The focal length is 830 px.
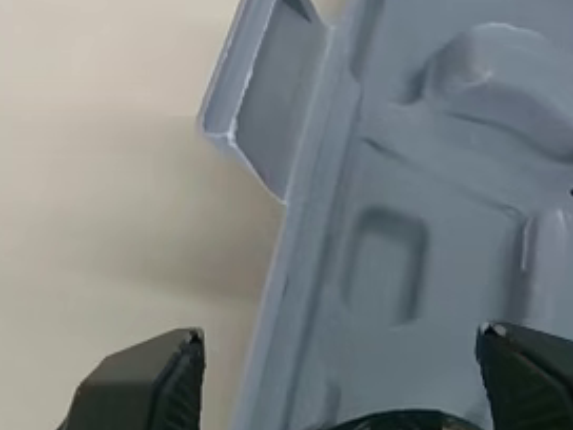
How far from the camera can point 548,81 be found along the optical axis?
176 millimetres

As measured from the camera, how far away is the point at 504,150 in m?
0.176

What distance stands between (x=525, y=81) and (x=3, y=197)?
11.3cm

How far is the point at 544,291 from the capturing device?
0.156 meters

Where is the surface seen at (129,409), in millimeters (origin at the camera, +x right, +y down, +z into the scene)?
(-14, 17, 72)

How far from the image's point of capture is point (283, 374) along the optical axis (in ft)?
0.464

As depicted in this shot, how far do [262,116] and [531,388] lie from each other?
3.24 inches

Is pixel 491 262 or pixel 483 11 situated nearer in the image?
pixel 491 262

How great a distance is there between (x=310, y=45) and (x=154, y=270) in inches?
2.16

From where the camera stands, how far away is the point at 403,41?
18.8cm

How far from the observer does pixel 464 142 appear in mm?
177

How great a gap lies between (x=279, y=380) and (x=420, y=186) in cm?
5.3

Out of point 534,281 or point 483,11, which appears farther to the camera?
point 483,11

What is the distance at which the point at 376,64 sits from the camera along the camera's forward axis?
18.1 centimetres

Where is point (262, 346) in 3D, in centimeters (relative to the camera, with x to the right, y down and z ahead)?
(-0.5, 2.3, 14.0)

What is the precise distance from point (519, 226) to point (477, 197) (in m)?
0.010

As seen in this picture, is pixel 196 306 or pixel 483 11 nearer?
pixel 196 306

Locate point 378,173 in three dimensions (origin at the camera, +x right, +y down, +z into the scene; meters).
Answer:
(0.018, -0.008, 0.170)

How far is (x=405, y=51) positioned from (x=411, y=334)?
0.219ft

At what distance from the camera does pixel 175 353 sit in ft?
0.279

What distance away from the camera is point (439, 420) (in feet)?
0.451
